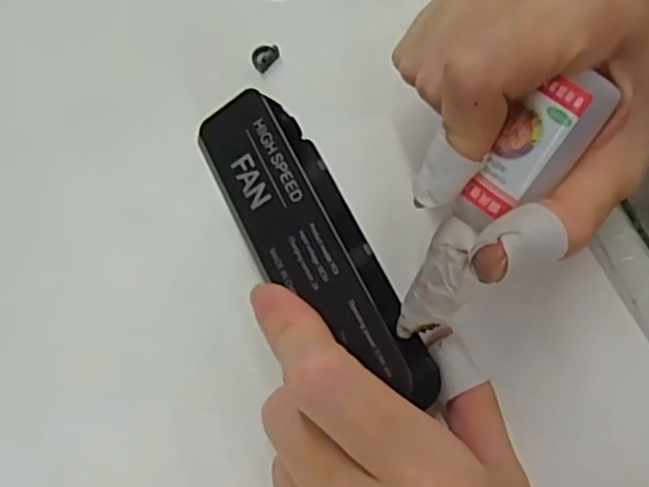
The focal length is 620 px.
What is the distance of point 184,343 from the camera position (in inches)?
8.78

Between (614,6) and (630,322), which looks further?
(630,322)

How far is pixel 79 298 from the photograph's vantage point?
0.770 ft

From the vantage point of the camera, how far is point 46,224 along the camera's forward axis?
0.244 m

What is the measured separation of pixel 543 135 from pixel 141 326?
154mm

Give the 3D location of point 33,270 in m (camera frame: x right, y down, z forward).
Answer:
(-0.109, 0.010, 0.240)

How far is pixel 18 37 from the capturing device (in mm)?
263

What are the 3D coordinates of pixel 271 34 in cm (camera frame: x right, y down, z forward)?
(-2.0, -8.0, 24.4)

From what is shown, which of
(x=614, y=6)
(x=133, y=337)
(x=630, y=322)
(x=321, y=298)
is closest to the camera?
(x=614, y=6)

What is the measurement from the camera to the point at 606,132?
0.522 feet

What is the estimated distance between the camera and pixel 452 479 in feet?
0.440

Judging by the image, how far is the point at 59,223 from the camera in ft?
0.798

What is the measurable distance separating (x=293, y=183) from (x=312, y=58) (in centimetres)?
8.3

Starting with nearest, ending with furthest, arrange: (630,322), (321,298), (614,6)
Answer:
(614,6)
(321,298)
(630,322)

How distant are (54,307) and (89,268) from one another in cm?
1.9

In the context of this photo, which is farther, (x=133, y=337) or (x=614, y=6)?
(x=133, y=337)

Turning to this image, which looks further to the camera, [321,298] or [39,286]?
[39,286]

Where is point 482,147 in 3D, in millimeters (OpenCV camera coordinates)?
(40, -24, 156)

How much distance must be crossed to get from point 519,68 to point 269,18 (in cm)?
13.1

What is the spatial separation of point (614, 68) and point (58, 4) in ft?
0.710

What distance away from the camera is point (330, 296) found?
166 millimetres

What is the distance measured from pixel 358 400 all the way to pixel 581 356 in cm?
10.4

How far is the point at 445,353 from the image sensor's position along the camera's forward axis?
0.629 ft
